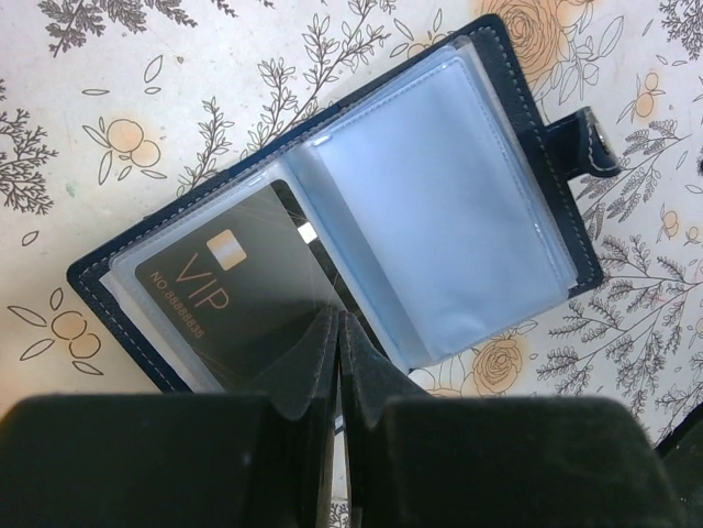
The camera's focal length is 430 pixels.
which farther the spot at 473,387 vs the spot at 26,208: the spot at 473,387
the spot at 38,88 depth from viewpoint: 4.7 in
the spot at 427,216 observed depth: 5.8 in
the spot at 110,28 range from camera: 4.9 in
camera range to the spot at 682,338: 9.2 in
